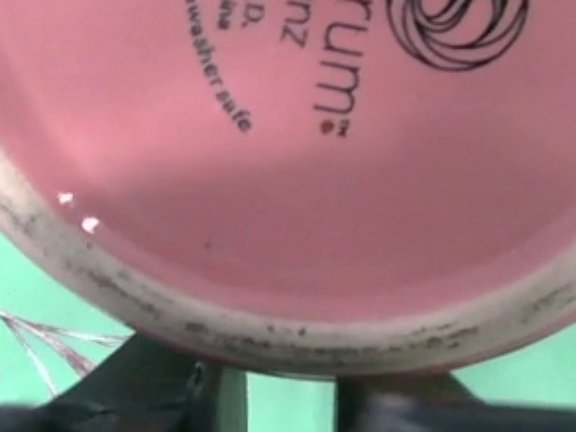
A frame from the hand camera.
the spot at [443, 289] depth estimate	8.3 cm
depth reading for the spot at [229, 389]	8.2 cm
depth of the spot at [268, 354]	8.9 cm
